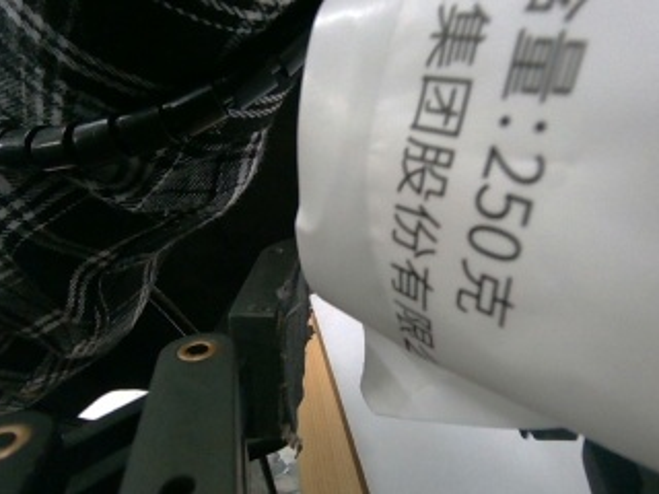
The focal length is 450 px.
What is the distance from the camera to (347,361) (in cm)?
31.2

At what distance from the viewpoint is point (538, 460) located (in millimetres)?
190

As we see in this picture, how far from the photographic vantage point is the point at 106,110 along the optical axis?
0.413 ft

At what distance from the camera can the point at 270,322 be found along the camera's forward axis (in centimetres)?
8.0

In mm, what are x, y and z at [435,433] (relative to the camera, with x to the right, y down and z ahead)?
(54, 95, 224)

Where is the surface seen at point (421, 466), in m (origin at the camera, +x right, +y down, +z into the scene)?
(0.044, 0.105, 0.212)

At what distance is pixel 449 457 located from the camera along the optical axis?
20.9 centimetres

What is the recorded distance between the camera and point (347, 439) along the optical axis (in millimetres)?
260

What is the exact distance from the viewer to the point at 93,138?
0.409 feet

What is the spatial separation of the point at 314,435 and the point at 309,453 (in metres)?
0.012

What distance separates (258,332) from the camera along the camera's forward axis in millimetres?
81

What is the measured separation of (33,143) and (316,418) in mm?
228
